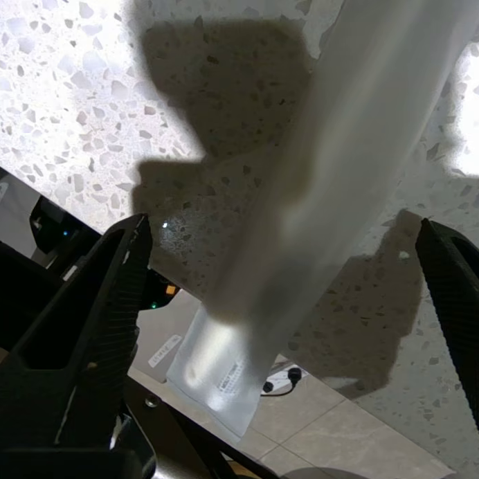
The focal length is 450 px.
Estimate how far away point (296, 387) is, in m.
1.36
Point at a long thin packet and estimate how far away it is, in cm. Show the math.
Location: (349, 160)
Edge pixels: (272, 171), (373, 224)
Span in pixels = sqrt((373 - 272)**2 + (224 - 171)**2) = 114 px
True span ~ 3.5 cm
Distance = focal length * true span / span in pixels = 450 * 3.5 / 114 = 13.8 cm
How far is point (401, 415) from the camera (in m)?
0.19
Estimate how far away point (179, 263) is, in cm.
16.1
